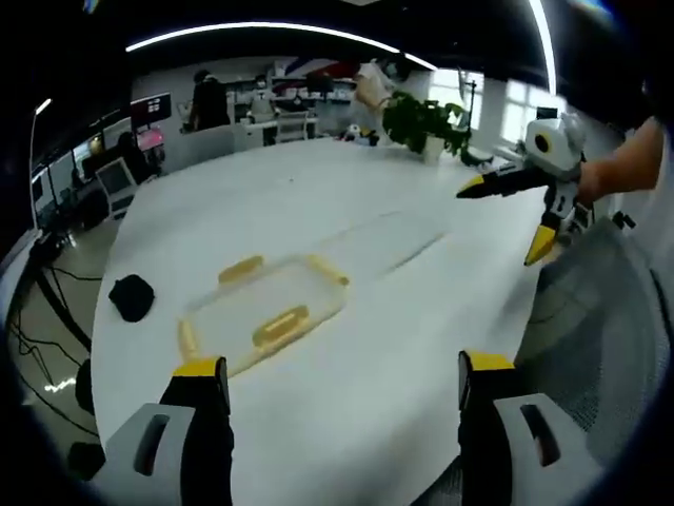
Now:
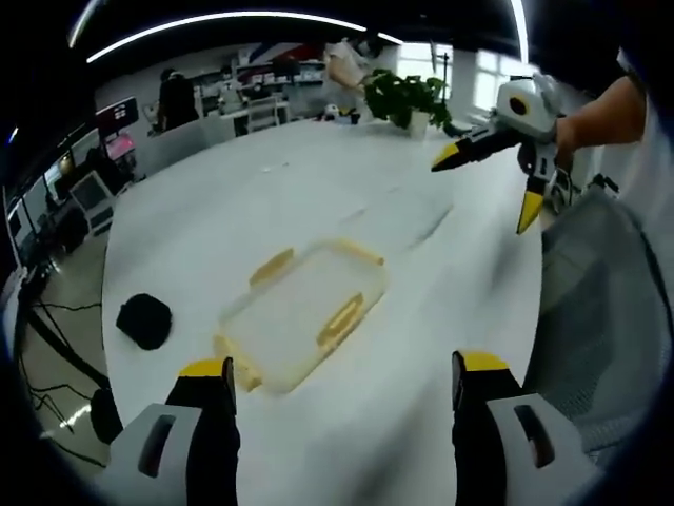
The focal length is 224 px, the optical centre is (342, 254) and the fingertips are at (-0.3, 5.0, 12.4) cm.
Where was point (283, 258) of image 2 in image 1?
[251, 264]
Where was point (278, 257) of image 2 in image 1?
[245, 262]
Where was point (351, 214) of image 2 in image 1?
[335, 233]
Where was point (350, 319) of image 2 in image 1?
[290, 328]
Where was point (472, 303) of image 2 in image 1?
[432, 330]
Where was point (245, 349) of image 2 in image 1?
[198, 335]
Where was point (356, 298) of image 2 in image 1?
[296, 310]
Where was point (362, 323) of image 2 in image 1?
[307, 335]
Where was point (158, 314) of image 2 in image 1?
[144, 294]
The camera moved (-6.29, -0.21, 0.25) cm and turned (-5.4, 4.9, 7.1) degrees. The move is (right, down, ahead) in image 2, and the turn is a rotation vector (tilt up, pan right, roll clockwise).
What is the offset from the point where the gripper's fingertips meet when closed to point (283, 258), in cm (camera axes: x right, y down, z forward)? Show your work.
In image 1: (251, 264)
Lens distortion: too large to triangulate
Depth by eye ≈ 23.9 cm
Right of the camera ≈ -6.5 cm
Down from the camera ≈ 0.5 cm
Offset = (right, down, depth) - fingertips = (-6.5, 0.5, 23.9) - (-0.3, 5.0, 12.4) = (-6.2, -4.5, 11.5) cm
Would closing now pinch that exact spot? no
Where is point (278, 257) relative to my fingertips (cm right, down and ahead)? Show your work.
In image 1: (245, 262)
Lens distortion: too large to triangulate
Depth by eye ≈ 23.0 cm
Right of the camera ≈ -6.8 cm
Down from the camera ≈ 0.4 cm
Offset = (right, down, depth) - fingertips = (-6.8, 0.4, 23.0) - (-0.3, 5.0, 12.4) = (-6.5, -4.6, 10.6) cm
Would closing now pinch that exact spot? no
